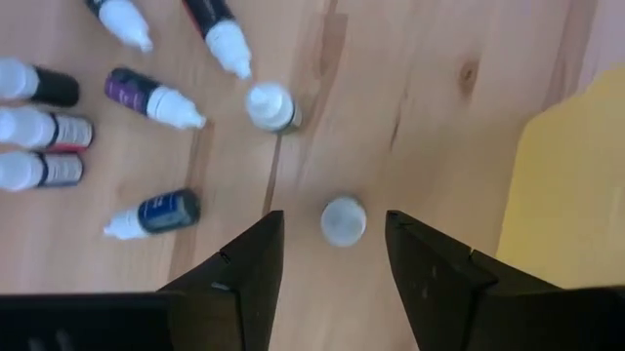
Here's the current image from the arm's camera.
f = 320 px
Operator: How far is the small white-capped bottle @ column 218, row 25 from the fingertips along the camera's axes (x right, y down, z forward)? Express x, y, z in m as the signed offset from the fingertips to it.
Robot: (-0.052, -0.085, 0.033)
